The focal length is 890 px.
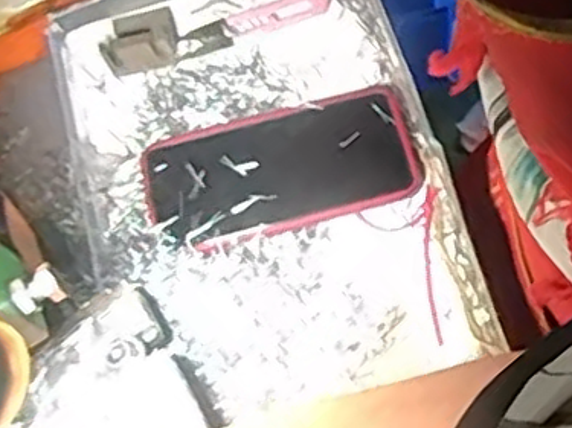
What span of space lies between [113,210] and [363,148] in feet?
0.513

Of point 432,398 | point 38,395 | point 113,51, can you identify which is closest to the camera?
point 432,398

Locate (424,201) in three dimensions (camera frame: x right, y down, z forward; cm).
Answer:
(8.6, -0.7, 55.0)

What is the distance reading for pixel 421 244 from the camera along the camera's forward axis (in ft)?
1.779

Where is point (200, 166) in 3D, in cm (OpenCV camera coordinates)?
(-5.0, -2.9, 56.2)

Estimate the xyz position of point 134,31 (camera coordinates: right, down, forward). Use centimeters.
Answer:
(-9.9, -12.4, 62.4)

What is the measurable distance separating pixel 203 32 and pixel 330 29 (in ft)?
0.279

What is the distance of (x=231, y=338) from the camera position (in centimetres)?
53.2

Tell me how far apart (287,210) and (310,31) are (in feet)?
0.445

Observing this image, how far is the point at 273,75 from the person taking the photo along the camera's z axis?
59.9 cm

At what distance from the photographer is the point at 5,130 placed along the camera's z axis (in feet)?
2.031

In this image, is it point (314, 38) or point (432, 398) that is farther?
point (314, 38)

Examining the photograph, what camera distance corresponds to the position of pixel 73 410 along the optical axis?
46.1cm

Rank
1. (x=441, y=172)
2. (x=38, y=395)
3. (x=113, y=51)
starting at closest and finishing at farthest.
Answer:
1. (x=38, y=395)
2. (x=441, y=172)
3. (x=113, y=51)

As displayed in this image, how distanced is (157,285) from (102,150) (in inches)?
4.31

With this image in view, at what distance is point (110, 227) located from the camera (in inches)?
22.38

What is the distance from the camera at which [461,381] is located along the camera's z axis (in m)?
0.319

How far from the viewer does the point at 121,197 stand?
23.06 inches

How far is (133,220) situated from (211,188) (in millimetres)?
50

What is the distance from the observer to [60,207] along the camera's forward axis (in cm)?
59.5

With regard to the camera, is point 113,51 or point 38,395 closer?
point 38,395
